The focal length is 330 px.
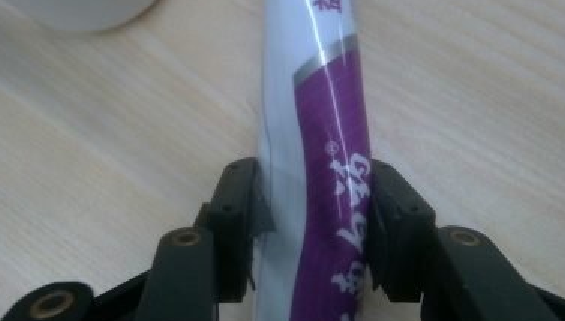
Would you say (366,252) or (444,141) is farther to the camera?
(444,141)

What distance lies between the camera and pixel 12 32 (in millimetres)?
127

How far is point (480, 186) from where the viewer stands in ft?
0.37

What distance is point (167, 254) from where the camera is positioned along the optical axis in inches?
2.42

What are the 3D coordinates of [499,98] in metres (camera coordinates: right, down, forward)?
(0.076, -0.022, 0.115)

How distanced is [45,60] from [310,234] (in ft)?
0.41

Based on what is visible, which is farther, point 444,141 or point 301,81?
point 444,141

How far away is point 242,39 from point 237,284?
0.09 metres

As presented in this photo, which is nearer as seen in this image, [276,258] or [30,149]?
[276,258]

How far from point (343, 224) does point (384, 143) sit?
4.9cm

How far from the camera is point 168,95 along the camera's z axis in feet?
0.40

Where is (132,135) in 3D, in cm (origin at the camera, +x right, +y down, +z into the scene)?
(-5.6, -0.9, 12.1)

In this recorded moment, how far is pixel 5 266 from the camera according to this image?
12.1cm

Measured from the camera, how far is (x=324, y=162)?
7.9 cm

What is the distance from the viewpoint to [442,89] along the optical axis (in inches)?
4.57

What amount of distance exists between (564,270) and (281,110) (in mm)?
110

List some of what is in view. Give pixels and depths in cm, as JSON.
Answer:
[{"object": "white-and-purple toothpaste tube", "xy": [318, 132], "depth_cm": 8.0}]

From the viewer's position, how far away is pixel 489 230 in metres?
0.11
